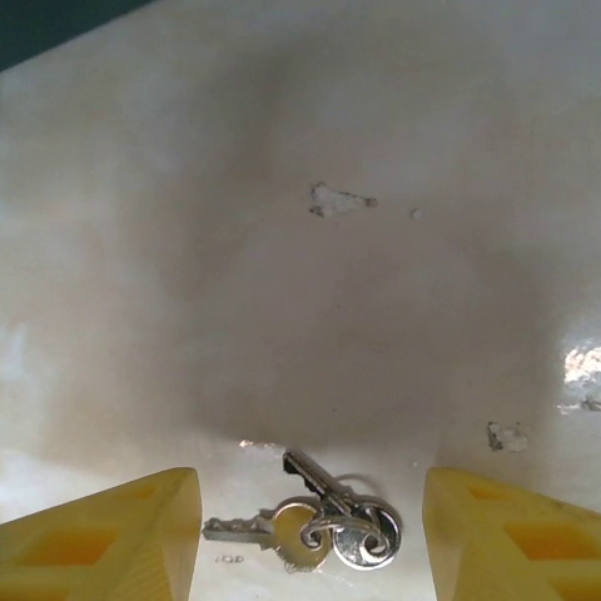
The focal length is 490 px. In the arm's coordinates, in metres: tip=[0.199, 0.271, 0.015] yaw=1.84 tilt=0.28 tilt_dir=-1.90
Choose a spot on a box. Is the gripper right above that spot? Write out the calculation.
Box: pixel (15, 28)
Spot straight below the gripper: (322, 465)
Error right in the image ≈ -0.051 m
Error up in the image ≈ 0.082 m
Image right, in the arm's axes = (cos(yaw), sin(yaw)) = (cos(1.84), sin(1.84)) = (-0.266, 0.964)
Image up, in the arm's axes = (-sin(yaw), cos(yaw)) = (-0.964, -0.266)
Move = error right × image right + error up × image up = -0.051 × (-0.266, 0.964) + 0.082 × (-0.964, -0.266) = (-0.065, -0.071) m
New position = tip + move = (0.199, 0.271) + (-0.065, -0.071) = (0.134, 0.200) m
Distance to move = √((-0.065)² + (-0.071)²) = 0.096 m
Lined up (within 0.02 m)? 0.096 ≥ 0.02, so no
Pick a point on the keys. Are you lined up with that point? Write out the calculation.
Keys: pixel (327, 523)
Spot straight below the gripper: (322, 465)
Error right in the image ≈ 0.001 m
Error up in the image ≈ -0.014 m
Image right, in the arm's axes = (cos(yaw), sin(yaw)) = (cos(1.84), sin(1.84)) = (-0.266, 0.964)
Image up, in the arm's axes = (-sin(yaw), cos(yaw)) = (-0.964, -0.266)
Move = error right × image right + error up × image up = 0.001 × (-0.266, 0.964) + (-0.014) × (-0.964, -0.266) = (0.013, 0.005) m
New position = tip + move = (0.199, 0.271) + (0.013, 0.005) = (0.212, 0.276) m
Distance to move = √(0.013² + 0.005²) = 0.014 m
Lined up (within 0.02 m)? 0.014 < 0.02, so yes
